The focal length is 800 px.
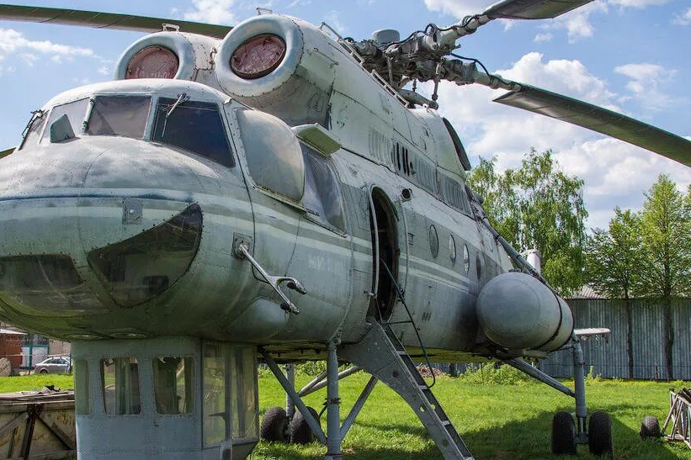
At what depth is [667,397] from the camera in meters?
24.8

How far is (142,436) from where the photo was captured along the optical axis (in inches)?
230

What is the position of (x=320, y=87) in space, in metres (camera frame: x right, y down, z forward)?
(-0.27, -1.48, 8.43)

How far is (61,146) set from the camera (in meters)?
5.42

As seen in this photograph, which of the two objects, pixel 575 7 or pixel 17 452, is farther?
pixel 17 452

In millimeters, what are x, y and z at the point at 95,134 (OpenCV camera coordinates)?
(-1879, -717, 5935)

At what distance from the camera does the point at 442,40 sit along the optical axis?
10.6m

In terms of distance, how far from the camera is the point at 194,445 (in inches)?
230

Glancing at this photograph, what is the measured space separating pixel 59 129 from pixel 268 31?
3204mm

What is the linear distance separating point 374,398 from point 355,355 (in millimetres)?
14868

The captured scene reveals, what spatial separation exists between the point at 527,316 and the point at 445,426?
3.15 meters

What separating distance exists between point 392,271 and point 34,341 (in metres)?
51.9

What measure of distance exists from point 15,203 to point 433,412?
4.68m

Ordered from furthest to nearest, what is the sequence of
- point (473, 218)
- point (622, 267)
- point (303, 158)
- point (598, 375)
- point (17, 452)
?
point (622, 267), point (598, 375), point (473, 218), point (17, 452), point (303, 158)

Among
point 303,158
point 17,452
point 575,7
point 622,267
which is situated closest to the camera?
point 303,158

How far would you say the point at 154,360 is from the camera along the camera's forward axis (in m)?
5.87

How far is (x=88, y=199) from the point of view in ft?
16.1

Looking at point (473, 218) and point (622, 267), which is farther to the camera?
point (622, 267)

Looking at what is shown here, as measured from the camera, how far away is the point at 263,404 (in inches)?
763

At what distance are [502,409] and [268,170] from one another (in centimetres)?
1495

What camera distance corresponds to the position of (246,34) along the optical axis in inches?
331

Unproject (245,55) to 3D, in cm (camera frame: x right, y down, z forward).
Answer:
(-106, -184, 848)

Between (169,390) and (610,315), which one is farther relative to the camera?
(610,315)
